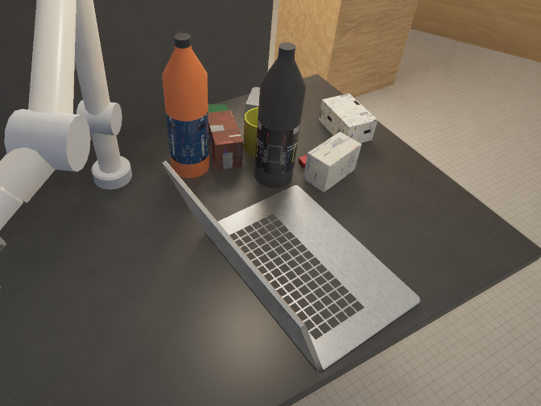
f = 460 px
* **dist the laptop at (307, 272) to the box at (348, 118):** 44 cm.
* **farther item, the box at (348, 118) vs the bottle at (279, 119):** The box.
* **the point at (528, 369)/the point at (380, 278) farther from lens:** The point at (528, 369).
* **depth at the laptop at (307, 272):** 85 cm.
